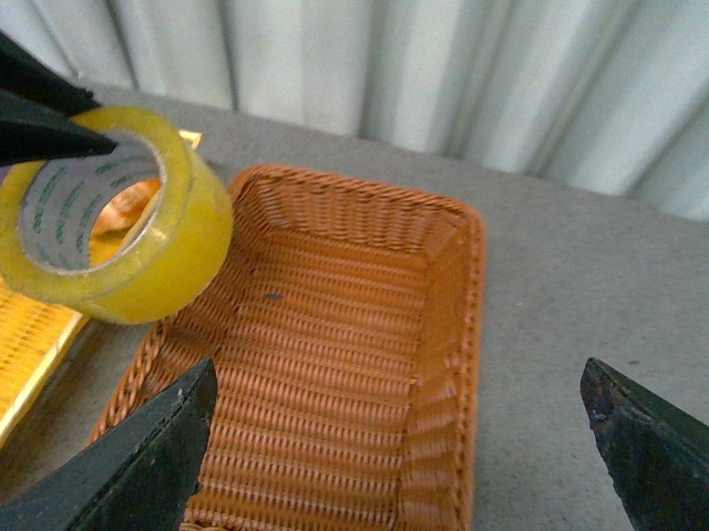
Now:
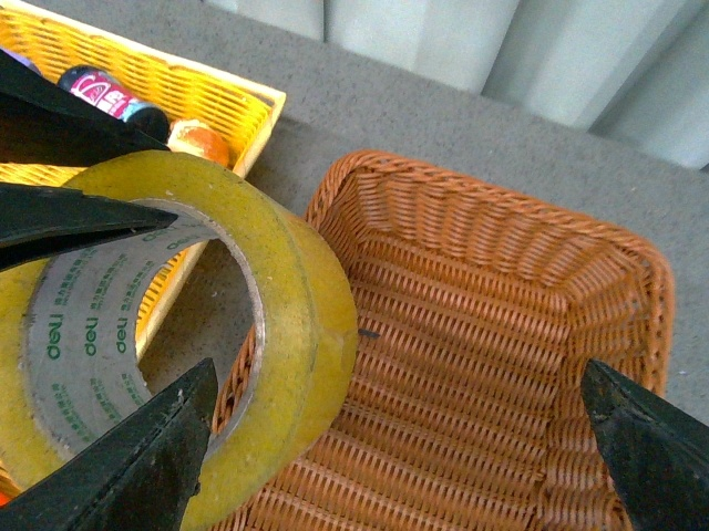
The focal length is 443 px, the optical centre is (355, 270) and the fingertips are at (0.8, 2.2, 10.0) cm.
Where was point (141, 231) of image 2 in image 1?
[96, 152]
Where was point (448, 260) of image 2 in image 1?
[334, 242]
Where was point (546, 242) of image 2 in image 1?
[401, 216]
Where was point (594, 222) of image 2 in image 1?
[427, 194]
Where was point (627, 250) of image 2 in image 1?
[452, 210]
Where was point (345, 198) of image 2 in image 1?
[247, 198]
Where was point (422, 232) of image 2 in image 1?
[313, 224]
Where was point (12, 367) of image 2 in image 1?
[12, 230]
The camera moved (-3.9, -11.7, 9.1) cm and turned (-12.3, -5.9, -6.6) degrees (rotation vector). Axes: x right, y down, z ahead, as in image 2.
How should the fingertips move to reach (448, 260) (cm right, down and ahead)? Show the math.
Same point in image 1: (334, 242)
Lens distortion: small
With the camera's turn undone = (334, 242) rotated by (12.3, 5.9, 6.6) degrees = (389, 144)
Disparity in y = 144 − 260 = -116 px
Pixels from centre = 144 − 270 = -126 px
Depth = (focal length × move down − pixels from centre × move ahead) / disparity = (443 × (-11.7) − (-126) × 9.1) / (-116) = (-5183.1 − (-1146.6)) / (-116) = -4036.5 / (-116) = 34.8 cm
Right of the camera = (x − centre x) × depth / focal length = (448 − 355) × 34.8 / 443 = 7.3 cm
Down from the camera = (y − centre y) × depth / focal length = (260 − 270) × 34.8 / 443 = -0.8 cm
From the fingertips = (right, down, depth) − fingertips = (7.3, -0.8, 34.8) − (0.8, 2.2, 10.0) = (6.5, -3.0, 24.8) cm
Between the fingers? no
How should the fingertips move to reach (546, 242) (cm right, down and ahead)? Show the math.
Same point in image 1: (401, 216)
Lens distortion: small
With the camera's turn undone = (401, 216) rotated by (12.3, 5.9, 6.6) degrees = (463, 123)
Disparity in y = 123 − 242 = -119 px
Pixels from centre = 123 − 270 = -147 px
Depth = (focal length × move down − pixels from centre × move ahead) / disparity = (443 × (-11.7) − (-147) × 9.1) / (-119) = (-5183.1 − (-1337.7)) / (-119) = -3845.4 / (-119) = 32.3 cm
Right of the camera ≈ 14.1 cm
Down from the camera ≈ -2.1 cm
From the fingertips = (right, down, depth) − fingertips = (14.1, -2.1, 32.3) − (0.8, 2.2, 10.0) = (13.3, -4.3, 22.3) cm
Between the fingers? no
